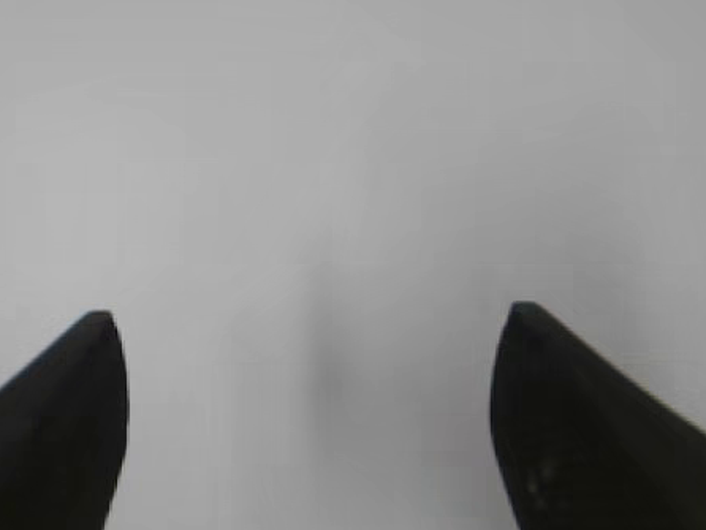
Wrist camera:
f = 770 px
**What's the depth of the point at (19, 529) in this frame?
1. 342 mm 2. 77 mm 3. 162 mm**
2

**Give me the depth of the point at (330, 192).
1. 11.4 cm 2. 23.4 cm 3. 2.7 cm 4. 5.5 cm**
2

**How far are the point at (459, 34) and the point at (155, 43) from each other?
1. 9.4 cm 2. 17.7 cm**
1

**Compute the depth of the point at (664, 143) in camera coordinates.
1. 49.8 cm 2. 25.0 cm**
2

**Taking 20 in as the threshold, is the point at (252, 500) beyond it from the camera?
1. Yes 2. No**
2

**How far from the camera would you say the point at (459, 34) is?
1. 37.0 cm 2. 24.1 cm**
2

